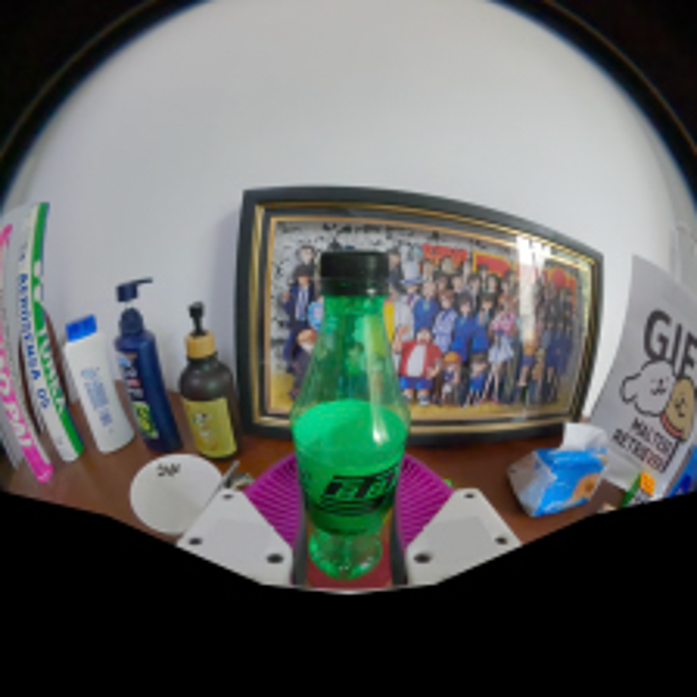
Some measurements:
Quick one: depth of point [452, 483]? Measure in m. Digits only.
0.310
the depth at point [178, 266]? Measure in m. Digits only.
0.388
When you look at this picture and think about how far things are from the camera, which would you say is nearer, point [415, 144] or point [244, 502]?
point [244, 502]
